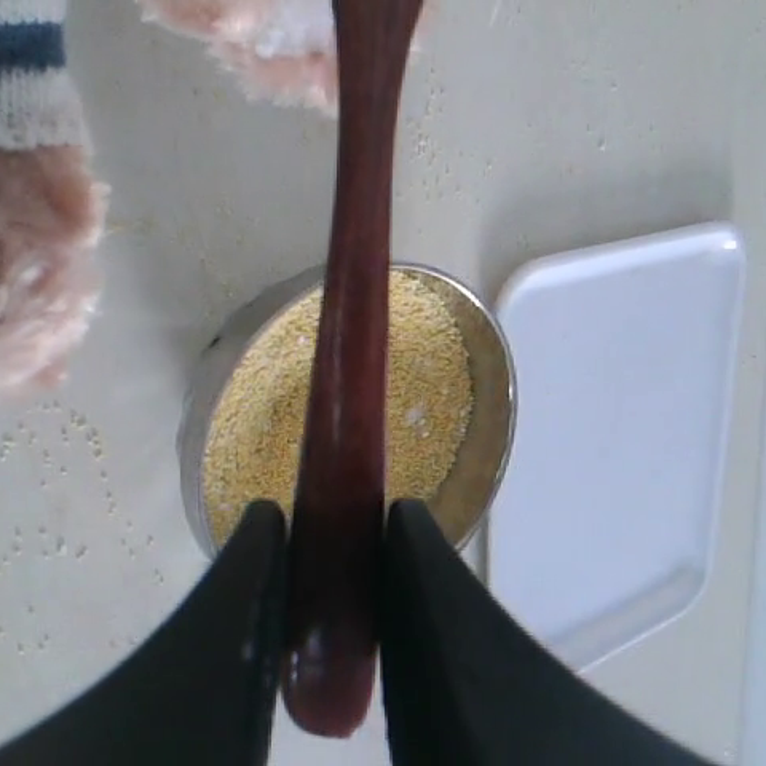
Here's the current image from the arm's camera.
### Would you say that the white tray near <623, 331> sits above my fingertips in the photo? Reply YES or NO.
YES.

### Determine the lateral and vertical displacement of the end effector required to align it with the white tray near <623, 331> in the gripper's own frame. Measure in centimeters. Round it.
The gripper should go 16 cm to the right and 7 cm down.

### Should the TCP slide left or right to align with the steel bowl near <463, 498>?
Going by the photo, right.

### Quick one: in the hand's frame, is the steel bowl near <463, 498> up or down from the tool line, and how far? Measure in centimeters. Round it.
It's 10 cm down in the gripper's frame.

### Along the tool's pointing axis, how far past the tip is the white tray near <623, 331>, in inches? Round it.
Roughly 12 in ahead of the tips.

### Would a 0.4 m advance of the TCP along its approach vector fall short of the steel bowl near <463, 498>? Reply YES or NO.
NO

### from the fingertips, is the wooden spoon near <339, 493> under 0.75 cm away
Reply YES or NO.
NO

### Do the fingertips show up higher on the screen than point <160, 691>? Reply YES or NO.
YES.

